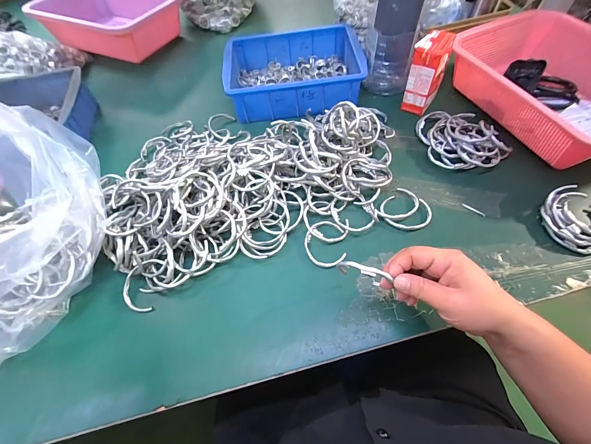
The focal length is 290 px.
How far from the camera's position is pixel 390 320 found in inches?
13.16

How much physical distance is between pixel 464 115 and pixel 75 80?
26.35 inches

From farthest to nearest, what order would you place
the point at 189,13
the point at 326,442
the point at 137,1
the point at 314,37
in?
1. the point at 137,1
2. the point at 189,13
3. the point at 314,37
4. the point at 326,442

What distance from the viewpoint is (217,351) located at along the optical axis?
329mm

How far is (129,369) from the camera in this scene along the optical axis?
1.064ft

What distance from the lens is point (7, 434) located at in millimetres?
299

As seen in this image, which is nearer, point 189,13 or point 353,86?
point 353,86

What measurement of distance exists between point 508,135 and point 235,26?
2.120 ft

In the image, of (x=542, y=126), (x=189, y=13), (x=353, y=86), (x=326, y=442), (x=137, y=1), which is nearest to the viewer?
(x=326, y=442)

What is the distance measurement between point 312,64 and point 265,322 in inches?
19.52

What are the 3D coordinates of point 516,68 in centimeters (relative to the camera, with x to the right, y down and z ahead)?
(37.8, -26.2, 49.0)

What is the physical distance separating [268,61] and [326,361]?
0.563 meters

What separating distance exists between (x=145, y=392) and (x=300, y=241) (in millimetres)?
245

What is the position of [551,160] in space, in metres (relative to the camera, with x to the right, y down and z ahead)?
(0.365, -0.087, 0.409)

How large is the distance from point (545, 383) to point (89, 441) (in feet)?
3.610

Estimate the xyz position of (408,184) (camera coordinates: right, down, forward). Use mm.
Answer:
(169, -56, 430)

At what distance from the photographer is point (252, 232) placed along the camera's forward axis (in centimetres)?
40.7

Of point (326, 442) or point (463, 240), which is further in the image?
point (463, 240)

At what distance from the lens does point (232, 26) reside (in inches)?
27.56

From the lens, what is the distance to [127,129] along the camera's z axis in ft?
1.808

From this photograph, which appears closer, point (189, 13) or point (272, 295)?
point (272, 295)

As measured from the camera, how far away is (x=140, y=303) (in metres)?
0.362

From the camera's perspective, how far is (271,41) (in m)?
0.564
